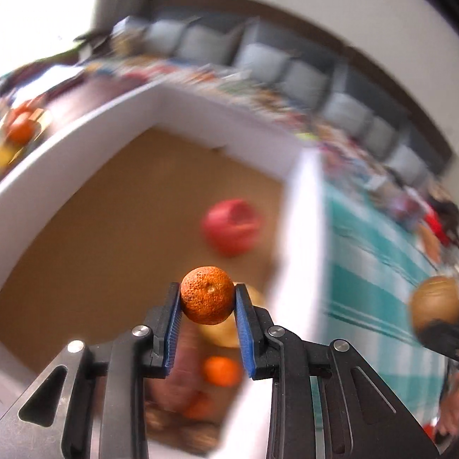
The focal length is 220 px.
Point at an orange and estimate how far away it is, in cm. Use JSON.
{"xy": [208, 290], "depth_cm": 10.6}
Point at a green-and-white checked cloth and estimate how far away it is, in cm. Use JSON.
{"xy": [376, 267], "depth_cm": 36.0}
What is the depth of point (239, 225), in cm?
23.7
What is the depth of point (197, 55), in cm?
93.6
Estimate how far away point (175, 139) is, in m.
0.375
